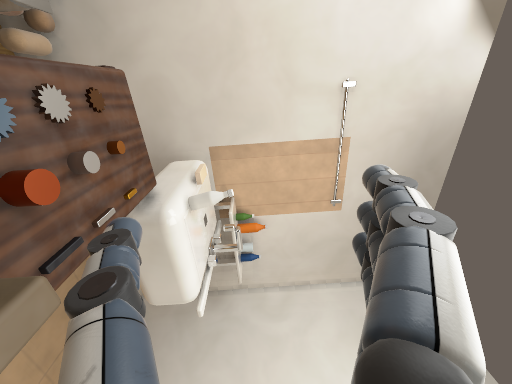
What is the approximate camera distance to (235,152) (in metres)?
1.39

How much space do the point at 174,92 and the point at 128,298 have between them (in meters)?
1.36

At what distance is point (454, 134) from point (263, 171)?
123.3 centimetres

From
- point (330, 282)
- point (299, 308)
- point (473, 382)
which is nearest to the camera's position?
point (473, 382)

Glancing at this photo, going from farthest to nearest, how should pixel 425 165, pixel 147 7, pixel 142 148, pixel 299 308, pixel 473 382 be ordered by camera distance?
pixel 299 308 > pixel 425 165 > pixel 147 7 > pixel 142 148 > pixel 473 382

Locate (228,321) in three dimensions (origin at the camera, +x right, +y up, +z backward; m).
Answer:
(-0.214, -1.007, -1.677)

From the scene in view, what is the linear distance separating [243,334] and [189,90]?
168.4 cm

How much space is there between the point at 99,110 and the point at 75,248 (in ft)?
1.11

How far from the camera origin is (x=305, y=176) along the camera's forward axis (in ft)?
4.83

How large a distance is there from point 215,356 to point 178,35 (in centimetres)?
195.7

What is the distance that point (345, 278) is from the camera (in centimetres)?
191.2

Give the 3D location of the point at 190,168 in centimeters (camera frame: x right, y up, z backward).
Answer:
(-33.6, 12.0, -110.6)

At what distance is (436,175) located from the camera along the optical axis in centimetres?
149.2

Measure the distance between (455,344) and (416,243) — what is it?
27 mm

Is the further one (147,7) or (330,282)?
(330,282)

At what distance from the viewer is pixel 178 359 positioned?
4.797 feet

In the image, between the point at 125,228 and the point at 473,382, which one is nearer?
the point at 473,382

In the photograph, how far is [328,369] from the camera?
135.7cm

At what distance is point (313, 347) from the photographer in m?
1.48

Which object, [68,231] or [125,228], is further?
[68,231]

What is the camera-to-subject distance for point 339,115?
4.273ft

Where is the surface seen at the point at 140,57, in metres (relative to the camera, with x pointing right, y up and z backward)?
(-0.615, 0.716, -1.149)

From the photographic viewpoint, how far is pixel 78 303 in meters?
0.07
